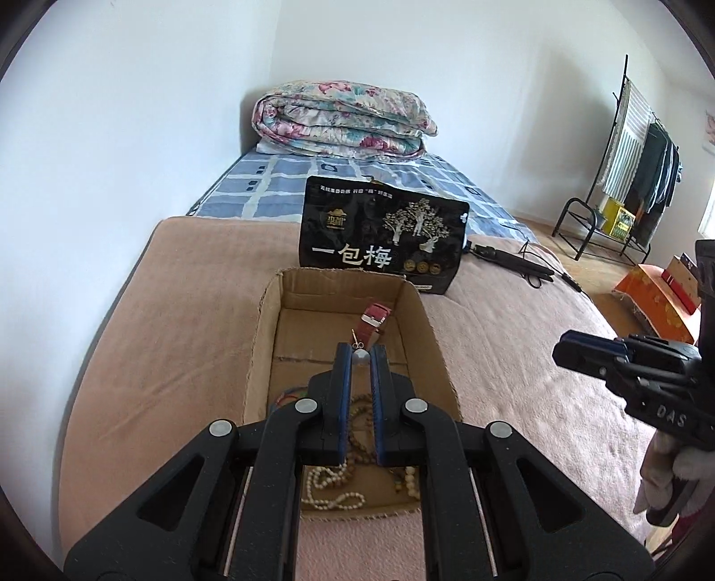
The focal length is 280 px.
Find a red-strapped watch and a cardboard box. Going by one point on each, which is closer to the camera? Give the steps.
Red-strapped watch: at (376, 313), depth: about 28.3 cm
Cardboard box: at (311, 309), depth: about 34.9 cm
Comparison: 28.3 < 34.9
Closer to the camera: red-strapped watch
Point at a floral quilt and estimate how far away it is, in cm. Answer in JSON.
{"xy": [309, 118], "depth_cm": 89.2}
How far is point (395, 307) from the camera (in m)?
0.362
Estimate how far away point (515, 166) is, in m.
1.591
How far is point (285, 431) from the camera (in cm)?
6.8
